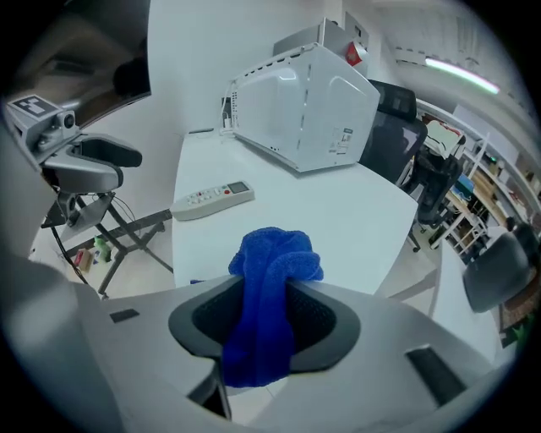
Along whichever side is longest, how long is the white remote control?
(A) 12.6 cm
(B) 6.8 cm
(A)
